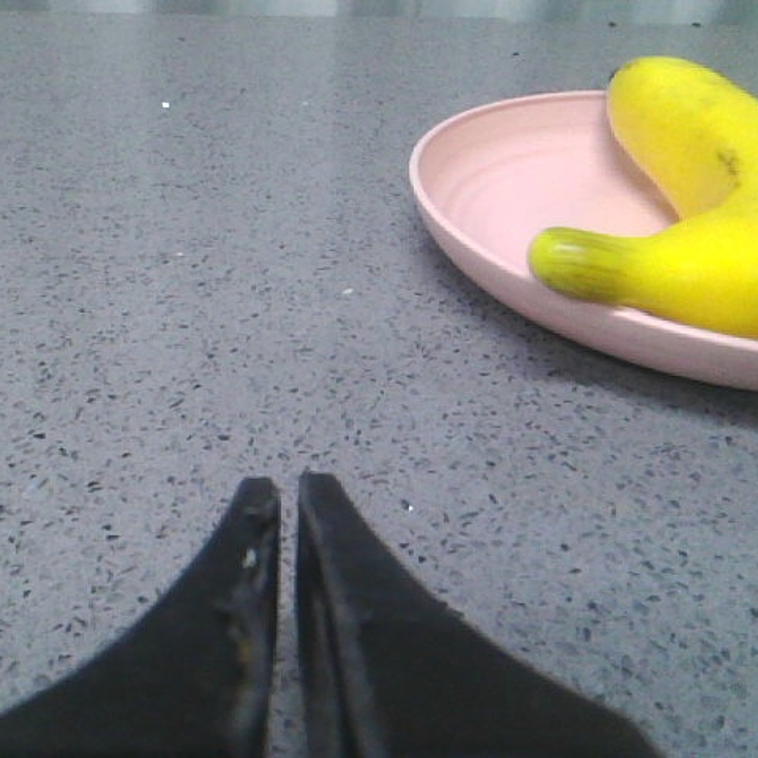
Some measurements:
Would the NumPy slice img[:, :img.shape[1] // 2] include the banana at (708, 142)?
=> No.
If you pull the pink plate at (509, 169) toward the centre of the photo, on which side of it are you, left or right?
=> Left.
